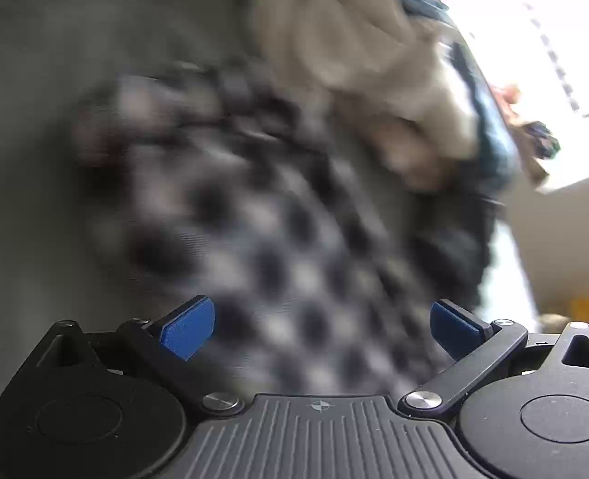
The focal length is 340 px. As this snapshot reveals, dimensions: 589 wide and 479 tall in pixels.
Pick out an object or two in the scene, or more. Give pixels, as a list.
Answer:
- blown-out window (573, 10)
- plaid shirt (266, 240)

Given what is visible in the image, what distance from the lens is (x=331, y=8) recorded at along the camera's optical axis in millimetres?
337

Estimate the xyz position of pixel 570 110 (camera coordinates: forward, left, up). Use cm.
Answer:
(155.9, -176.3, 81.2)

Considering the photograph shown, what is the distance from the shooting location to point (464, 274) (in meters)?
0.44

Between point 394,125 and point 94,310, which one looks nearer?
point 94,310

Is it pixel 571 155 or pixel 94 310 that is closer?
pixel 94 310

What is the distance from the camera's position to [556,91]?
1.55m

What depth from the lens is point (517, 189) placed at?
4.980 ft

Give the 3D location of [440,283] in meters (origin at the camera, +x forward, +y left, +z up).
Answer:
(0.447, -0.202, -0.063)

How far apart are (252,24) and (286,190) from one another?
0.21m

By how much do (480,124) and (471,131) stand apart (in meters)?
0.03

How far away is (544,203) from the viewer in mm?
1463

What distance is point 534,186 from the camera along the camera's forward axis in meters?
1.48

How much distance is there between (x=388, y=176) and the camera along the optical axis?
45.8cm

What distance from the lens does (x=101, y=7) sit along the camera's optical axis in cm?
20.7

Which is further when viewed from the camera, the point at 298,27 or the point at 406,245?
the point at 406,245

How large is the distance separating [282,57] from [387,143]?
0.562ft

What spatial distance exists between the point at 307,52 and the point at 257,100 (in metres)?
0.12
